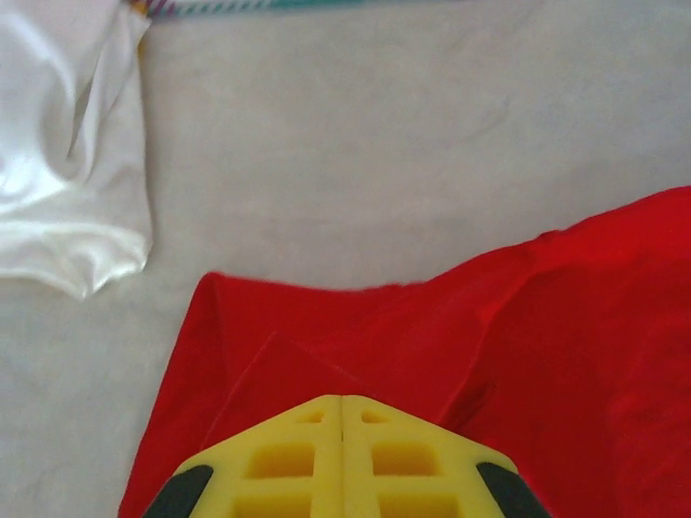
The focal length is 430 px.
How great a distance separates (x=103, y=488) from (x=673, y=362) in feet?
1.155

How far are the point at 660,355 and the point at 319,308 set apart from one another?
22.1 centimetres

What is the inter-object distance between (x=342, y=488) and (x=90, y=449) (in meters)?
0.242

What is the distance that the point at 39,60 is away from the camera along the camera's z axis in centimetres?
26.8

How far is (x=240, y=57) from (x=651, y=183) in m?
0.340

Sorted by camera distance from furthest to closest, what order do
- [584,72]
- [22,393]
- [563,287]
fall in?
[584,72], [563,287], [22,393]

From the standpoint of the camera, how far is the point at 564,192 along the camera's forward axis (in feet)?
1.034

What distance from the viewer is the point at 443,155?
32.2 cm

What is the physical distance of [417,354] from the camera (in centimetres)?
25.2

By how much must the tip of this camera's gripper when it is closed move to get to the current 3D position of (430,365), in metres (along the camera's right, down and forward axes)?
(0.053, 0.027, 0.157)

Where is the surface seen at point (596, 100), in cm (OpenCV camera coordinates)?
(21.5, -13.3, 35.0)

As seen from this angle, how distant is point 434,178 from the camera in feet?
1.031

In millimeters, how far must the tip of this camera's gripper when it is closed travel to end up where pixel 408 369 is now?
163

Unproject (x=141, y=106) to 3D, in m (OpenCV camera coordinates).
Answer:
(-0.144, -0.113, 0.307)

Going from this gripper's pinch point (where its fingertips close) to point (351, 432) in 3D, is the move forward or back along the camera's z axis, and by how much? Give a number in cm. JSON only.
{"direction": "back", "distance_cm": 2.0}

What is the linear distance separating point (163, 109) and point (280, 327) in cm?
19.7

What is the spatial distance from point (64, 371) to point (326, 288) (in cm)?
16.7

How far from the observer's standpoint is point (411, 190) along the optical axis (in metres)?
0.310

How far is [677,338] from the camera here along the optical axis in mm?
274

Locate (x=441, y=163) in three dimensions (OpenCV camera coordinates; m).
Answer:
(0.077, -0.073, 0.319)

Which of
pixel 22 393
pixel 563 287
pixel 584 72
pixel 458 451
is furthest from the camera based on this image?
pixel 584 72

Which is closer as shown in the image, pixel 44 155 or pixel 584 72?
pixel 44 155

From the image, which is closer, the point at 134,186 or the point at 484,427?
the point at 484,427

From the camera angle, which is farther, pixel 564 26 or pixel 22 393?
pixel 564 26

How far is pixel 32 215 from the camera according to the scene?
0.255m

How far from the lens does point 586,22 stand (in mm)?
383

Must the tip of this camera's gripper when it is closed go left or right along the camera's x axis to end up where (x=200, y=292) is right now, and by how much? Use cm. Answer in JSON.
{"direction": "left", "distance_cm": 8.9}
